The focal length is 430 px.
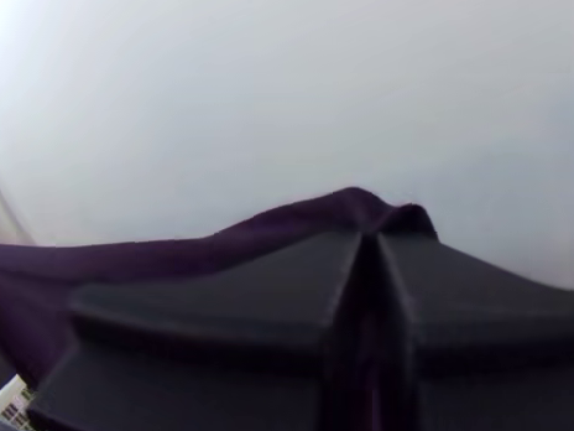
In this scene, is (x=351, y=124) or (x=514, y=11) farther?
(x=351, y=124)

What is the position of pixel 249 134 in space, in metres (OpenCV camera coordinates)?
(-0.043, -0.090, 0.474)

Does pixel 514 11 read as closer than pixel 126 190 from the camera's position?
Yes

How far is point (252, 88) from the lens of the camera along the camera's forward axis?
43.6 cm

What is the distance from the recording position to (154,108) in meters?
0.528

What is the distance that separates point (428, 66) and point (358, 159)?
0.408ft

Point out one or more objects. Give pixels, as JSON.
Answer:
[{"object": "cloth", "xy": [150, 261]}]

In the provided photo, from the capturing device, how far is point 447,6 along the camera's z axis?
298mm

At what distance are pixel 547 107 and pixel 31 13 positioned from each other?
75.2 cm

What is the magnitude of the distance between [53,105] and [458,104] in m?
0.653

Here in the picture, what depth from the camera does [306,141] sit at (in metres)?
0.444

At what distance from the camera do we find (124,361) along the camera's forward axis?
4.6cm

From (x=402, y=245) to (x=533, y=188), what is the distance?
35.4 cm

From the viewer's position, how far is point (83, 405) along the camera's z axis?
0.038 metres

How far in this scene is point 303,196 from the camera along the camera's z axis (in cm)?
49.0

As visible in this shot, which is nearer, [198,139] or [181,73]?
[181,73]

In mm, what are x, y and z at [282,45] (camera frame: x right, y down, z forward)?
(-8, -163, 390)

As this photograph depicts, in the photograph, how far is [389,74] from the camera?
35.9 cm
